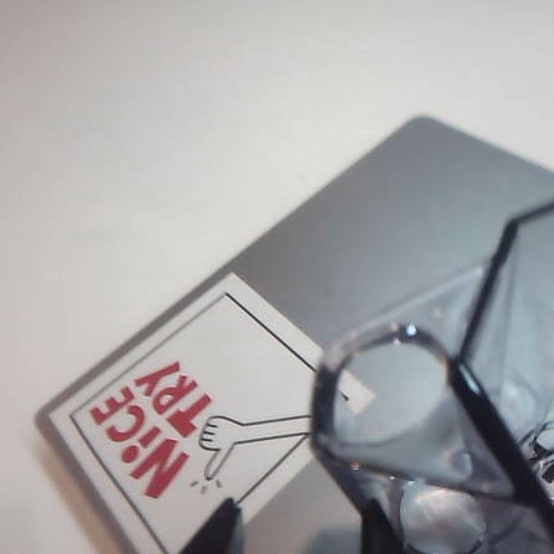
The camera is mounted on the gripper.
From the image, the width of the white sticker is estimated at 9.1 centimetres.
